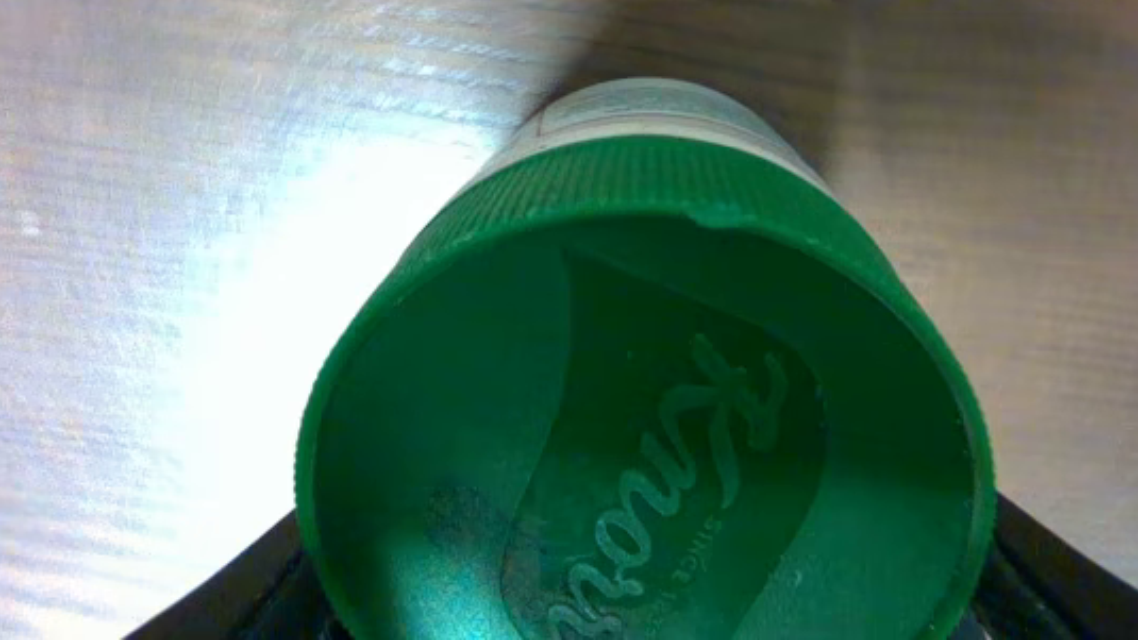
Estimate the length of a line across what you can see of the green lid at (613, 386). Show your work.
Actual size: about 5.7 cm
Edge pixels: (315, 388), (966, 384)
Apparent size = sqrt((966 - 315)^2 + (388 - 384)^2) = 651 px
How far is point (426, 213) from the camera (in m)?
0.142
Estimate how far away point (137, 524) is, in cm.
16.6
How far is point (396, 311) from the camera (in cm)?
6.4
